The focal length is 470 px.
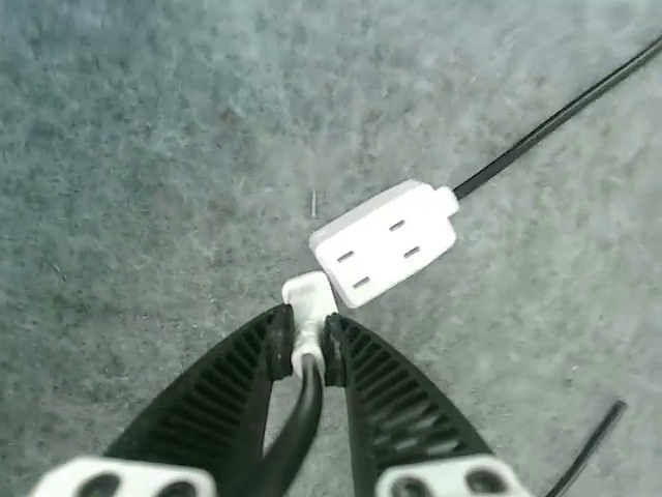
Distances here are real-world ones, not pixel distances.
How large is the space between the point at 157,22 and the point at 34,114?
51 mm

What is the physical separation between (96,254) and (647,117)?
0.764 ft

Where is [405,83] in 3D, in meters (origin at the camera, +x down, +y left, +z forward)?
(-0.063, -0.025, 0.179)

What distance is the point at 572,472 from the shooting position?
0.25 meters

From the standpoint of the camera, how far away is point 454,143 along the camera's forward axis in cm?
18.8

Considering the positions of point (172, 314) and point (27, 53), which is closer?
point (27, 53)

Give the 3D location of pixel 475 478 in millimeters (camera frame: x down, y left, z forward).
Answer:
(37, -22, 75)

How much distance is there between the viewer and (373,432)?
3.47 inches

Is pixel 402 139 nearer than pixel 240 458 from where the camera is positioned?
No

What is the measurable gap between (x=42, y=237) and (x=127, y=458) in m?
0.12

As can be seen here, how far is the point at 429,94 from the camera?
0.18m

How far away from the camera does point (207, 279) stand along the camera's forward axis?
182 mm

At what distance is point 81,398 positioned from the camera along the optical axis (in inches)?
7.23

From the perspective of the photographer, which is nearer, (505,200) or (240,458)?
(240,458)

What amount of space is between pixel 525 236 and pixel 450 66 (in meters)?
0.08

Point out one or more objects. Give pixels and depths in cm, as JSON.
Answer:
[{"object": "white outlet socket", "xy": [385, 243], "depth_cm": 17.0}, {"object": "small white plug", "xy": [308, 298], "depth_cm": 15.0}]

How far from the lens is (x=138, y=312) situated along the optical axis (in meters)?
0.18

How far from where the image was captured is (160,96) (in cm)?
16.2
